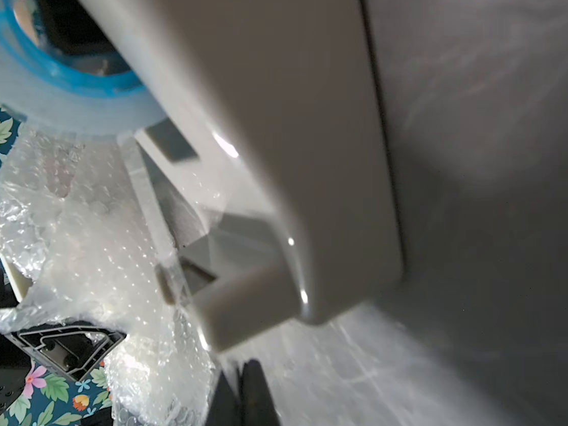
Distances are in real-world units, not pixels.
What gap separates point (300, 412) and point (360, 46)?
0.141 m

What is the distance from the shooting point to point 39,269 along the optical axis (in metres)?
0.169

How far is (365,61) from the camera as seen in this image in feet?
0.209

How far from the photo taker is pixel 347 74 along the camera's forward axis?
62 mm

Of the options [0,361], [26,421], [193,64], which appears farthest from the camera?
[26,421]

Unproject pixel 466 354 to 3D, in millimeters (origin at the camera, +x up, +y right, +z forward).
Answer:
(-26, 35, 77)

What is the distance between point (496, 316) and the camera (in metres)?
0.068

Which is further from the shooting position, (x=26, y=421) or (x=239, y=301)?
(x=26, y=421)

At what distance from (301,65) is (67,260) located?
16.5cm

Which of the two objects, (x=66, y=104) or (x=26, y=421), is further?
(x=26, y=421)

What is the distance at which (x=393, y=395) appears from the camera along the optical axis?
10.0 cm

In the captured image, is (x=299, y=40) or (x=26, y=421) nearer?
(x=299, y=40)

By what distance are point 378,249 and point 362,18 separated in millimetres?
41

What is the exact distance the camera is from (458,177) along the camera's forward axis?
2.47 inches

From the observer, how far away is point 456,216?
66 millimetres

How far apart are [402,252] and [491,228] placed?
0.019m

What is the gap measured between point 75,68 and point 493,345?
9.0 centimetres

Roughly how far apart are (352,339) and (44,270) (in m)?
0.157

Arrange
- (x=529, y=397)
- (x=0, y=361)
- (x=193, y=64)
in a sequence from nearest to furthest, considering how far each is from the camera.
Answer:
1. (x=193, y=64)
2. (x=529, y=397)
3. (x=0, y=361)

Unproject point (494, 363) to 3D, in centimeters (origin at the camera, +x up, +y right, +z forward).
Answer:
(-2.6, 3.8, 7.2)

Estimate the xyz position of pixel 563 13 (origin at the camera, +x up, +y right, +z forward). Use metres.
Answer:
(0.022, 0.033, 0.045)

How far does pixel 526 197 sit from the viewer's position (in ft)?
0.185

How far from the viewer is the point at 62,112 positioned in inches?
2.18
